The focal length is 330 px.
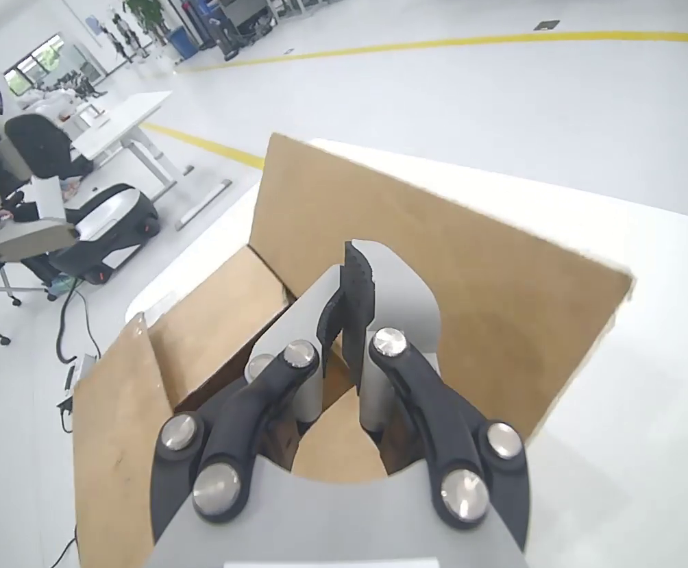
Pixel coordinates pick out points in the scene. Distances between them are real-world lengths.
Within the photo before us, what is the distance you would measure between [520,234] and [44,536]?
1843 millimetres

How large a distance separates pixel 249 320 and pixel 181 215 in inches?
89.33

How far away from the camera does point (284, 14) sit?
4.61 m

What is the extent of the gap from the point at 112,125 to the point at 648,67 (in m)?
2.83

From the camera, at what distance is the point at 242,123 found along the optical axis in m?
2.77

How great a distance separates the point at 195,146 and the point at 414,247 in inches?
129.65

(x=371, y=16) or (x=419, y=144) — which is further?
(x=371, y=16)

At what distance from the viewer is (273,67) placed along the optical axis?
335.5cm

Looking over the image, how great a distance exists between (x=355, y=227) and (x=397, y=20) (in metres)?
3.45

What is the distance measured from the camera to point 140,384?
28.0 cm

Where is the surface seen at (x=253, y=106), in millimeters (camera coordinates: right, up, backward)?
(-845, 1589, -2888)

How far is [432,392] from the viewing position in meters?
0.08

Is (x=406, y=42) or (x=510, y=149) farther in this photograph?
(x=406, y=42)

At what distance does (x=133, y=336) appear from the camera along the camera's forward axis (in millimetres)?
327

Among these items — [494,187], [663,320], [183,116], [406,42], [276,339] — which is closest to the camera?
[276,339]

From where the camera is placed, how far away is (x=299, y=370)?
0.08m

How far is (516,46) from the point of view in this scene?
5.878 ft

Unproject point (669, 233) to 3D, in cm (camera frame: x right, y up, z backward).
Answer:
(34.8, 5.2, -32.7)

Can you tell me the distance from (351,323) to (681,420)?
31.8 cm

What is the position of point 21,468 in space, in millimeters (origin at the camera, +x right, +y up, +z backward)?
(-1459, -837, -1399)

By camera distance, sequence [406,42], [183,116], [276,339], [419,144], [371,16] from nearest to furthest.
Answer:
1. [276,339]
2. [419,144]
3. [406,42]
4. [371,16]
5. [183,116]

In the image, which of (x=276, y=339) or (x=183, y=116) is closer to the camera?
(x=276, y=339)

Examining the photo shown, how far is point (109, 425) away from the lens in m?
0.27
